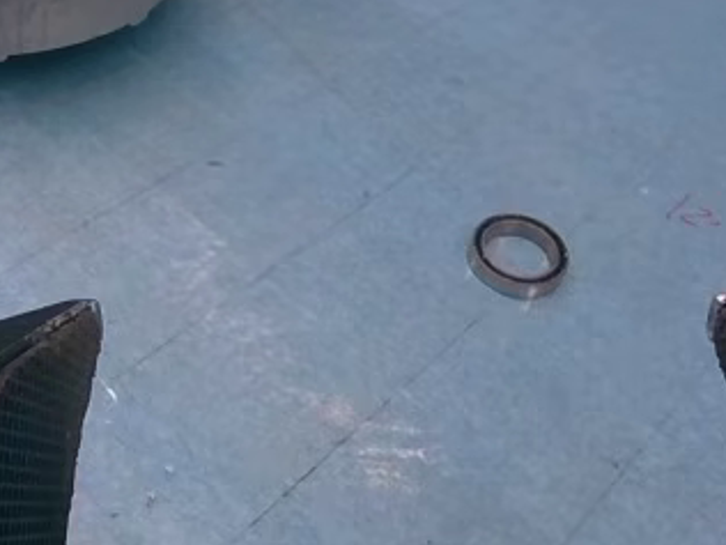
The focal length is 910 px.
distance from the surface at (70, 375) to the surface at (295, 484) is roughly 7.1 centimeters
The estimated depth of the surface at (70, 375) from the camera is 9.2 centimeters.
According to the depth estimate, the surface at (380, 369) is 17.4 centimeters from the camera.
